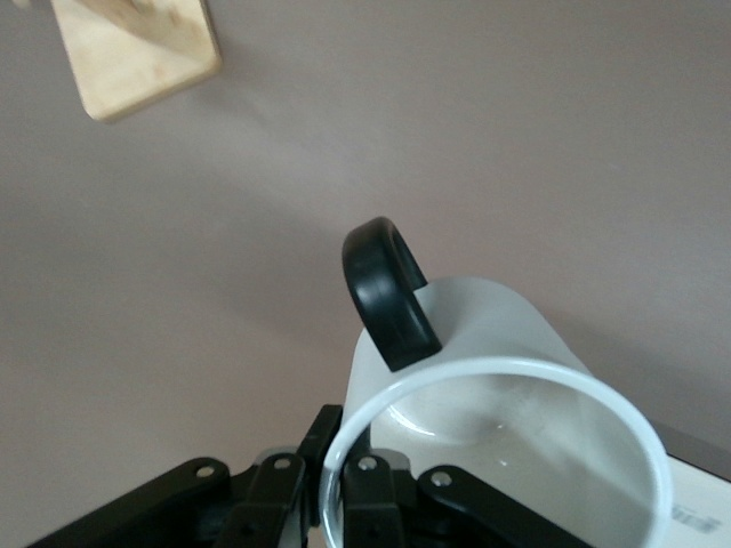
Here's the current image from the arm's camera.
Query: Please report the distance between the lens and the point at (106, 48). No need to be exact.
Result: Approximately 45cm.
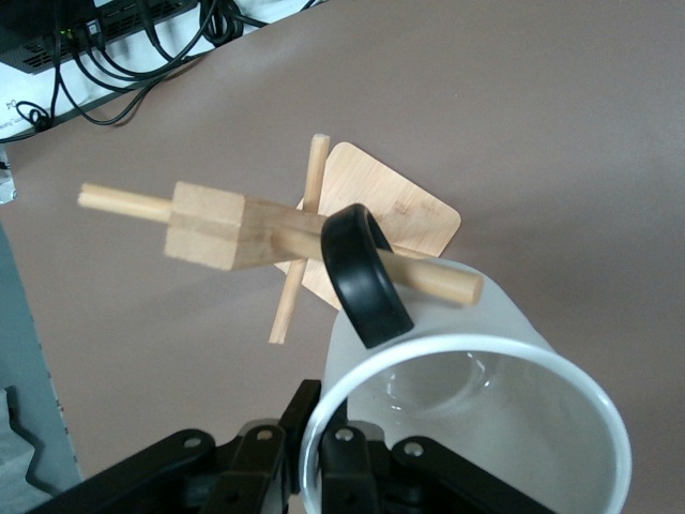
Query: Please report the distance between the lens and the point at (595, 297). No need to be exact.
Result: Approximately 42cm.
